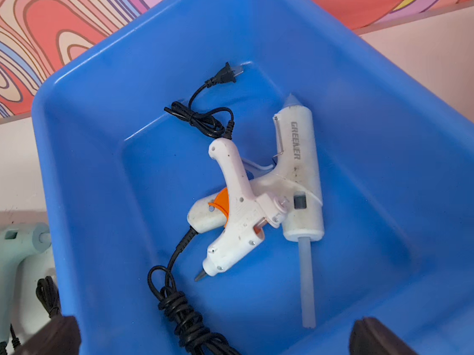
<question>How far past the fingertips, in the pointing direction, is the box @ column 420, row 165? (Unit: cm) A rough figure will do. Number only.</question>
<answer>14</answer>
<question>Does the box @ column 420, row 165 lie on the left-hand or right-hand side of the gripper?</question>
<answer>right</answer>
